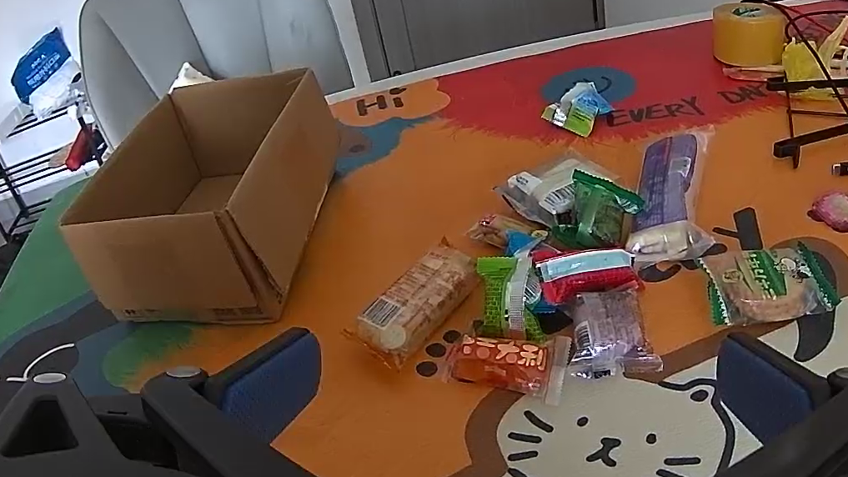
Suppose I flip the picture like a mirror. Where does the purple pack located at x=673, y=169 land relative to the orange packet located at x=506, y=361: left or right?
left

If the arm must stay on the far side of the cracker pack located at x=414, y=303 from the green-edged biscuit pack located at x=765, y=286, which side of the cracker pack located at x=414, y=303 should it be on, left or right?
left

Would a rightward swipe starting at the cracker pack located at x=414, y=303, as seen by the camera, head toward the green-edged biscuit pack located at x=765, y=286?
yes

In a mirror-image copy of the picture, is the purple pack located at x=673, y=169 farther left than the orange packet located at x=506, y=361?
yes

